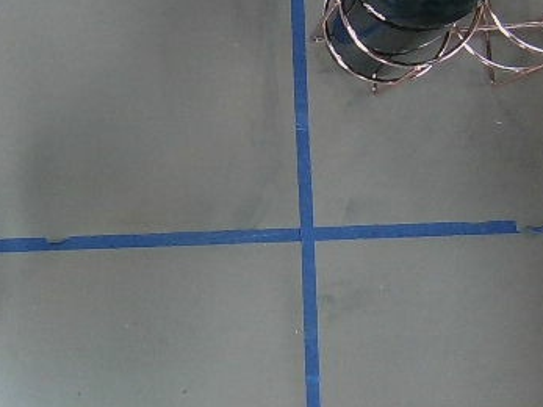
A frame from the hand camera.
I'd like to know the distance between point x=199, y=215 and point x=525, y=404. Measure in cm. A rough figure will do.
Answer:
Around 27 centimeters, point to point.
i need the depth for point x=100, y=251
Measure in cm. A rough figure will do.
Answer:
About 52 centimeters from the camera.
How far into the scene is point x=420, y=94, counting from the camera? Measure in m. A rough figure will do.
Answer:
Estimated at 0.54 meters.
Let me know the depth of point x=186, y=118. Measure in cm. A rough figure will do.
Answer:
Roughly 53 centimeters.
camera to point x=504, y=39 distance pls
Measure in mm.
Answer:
Its depth is about 541 millimeters.
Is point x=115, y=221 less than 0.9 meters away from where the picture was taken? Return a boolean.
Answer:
True
